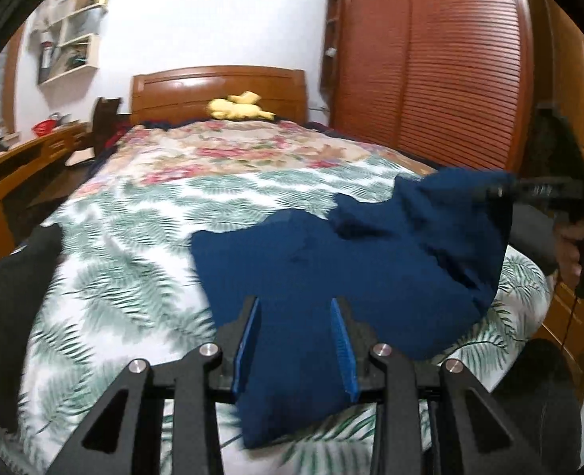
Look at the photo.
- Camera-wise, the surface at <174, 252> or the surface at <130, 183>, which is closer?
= surface at <174, 252>
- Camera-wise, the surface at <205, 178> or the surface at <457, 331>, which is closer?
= surface at <457, 331>
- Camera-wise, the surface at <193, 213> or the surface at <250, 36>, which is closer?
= surface at <193, 213>
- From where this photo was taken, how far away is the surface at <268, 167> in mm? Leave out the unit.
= 805
